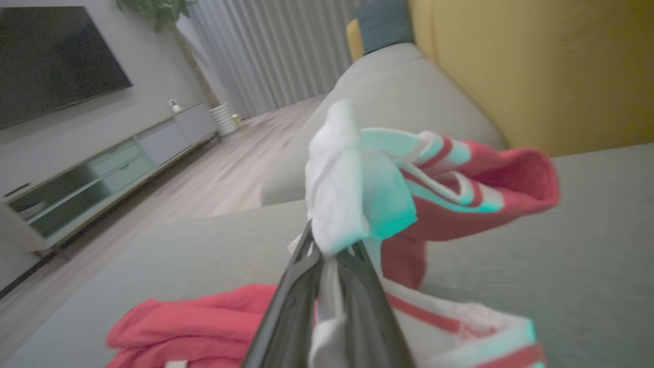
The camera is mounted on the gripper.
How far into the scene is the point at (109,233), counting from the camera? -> 175.0 cm
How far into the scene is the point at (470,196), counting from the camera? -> 9.1 cm
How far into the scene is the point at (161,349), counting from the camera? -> 21.0 cm
